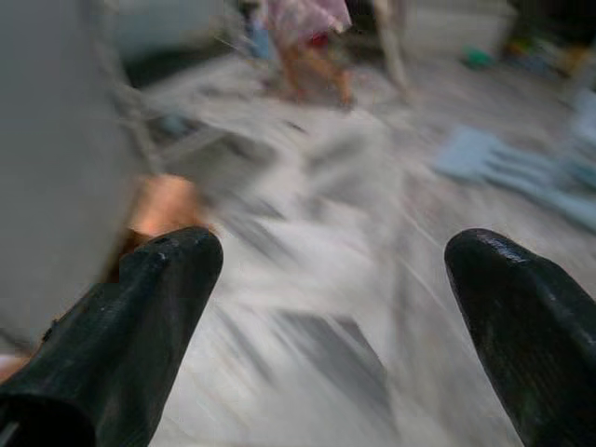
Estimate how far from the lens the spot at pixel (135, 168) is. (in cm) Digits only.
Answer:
87.9
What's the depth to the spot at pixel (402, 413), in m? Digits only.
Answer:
0.803
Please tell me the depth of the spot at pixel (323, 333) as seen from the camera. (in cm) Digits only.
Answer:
90.9
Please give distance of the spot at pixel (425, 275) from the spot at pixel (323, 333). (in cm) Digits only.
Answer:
33.7
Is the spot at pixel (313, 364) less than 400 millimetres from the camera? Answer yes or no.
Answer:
no
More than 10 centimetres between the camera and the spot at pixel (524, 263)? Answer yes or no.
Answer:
no
